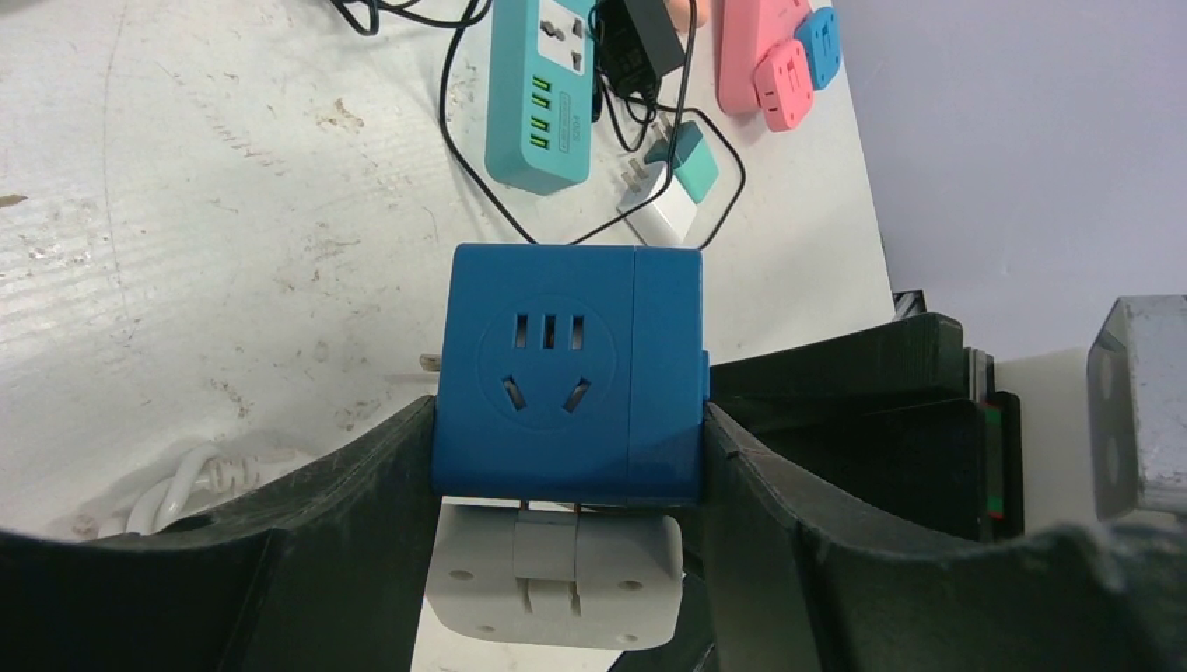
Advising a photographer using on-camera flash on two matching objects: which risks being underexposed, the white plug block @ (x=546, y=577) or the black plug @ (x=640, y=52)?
the black plug
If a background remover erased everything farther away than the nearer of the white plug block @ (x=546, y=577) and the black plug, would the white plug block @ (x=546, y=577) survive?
yes
